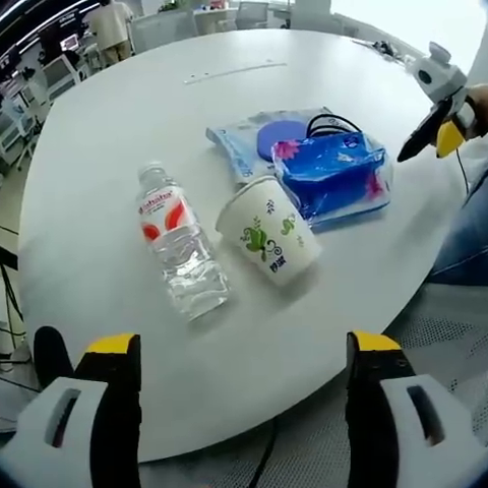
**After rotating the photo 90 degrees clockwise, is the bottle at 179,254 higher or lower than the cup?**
higher

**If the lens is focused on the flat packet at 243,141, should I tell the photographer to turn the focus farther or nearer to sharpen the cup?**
nearer

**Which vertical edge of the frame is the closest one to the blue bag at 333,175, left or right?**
right

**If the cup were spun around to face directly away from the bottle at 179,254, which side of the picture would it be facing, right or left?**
right

